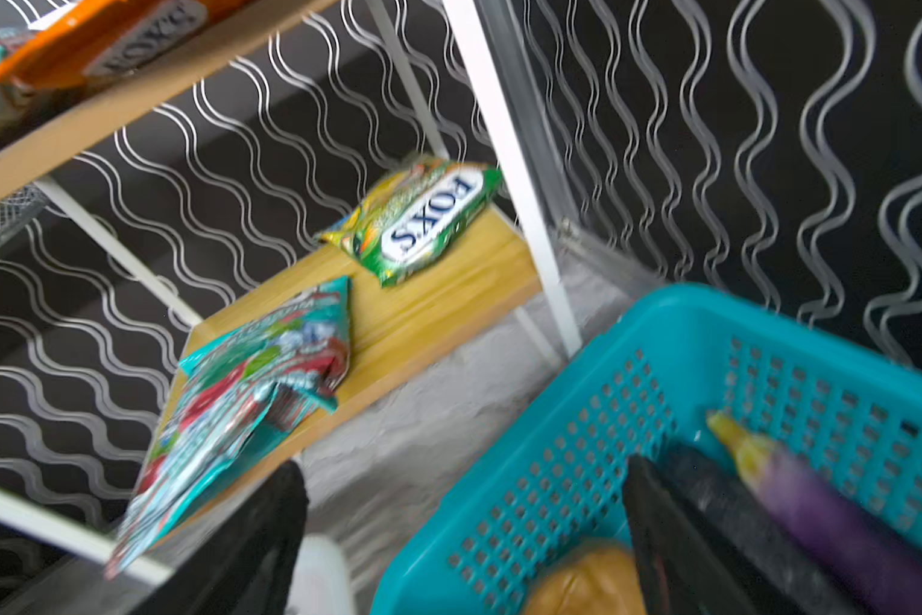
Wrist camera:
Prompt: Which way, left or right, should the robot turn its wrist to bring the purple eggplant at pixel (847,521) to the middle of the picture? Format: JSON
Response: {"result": "right"}

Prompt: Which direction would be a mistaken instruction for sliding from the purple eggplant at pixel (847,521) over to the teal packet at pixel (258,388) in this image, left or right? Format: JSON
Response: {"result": "right"}

